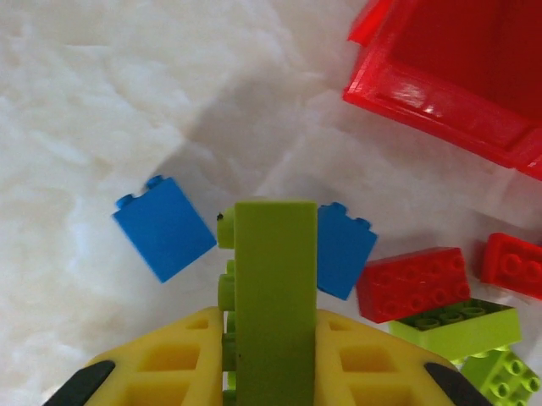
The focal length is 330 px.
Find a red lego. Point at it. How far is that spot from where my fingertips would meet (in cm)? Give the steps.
Where the fingertips would meet: at (268, 327), depth: about 9.4 cm
Red lego: at (405, 285), depth: about 18.8 cm
Ahead = object depth - fingertip depth = 18.8 - 9.4 = 9.4 cm
Right of the fingertips: about 7.8 cm
Down from the fingertips: about 1.1 cm
Straight-line distance = sqrt(ahead^2 + right^2 + down^2) = sqrt(9.4^2 + 7.8^2 + 1.1^2) = 12.3 cm
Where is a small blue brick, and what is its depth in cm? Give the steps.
Position in the image: (161, 222)
Edges: (141, 195), (190, 263)
Size in pixels = sqrt((190 - 141)^2 + (263 - 195)^2) = 84 px
Actual size: about 3.8 cm
Depth = focal length * actual size / size in pixels = 330 * 3.8 / 84 = 14.9 cm
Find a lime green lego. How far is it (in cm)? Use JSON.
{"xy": [461, 330], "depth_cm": 18.0}
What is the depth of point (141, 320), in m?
0.17
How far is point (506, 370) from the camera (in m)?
0.20
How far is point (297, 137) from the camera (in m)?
0.20
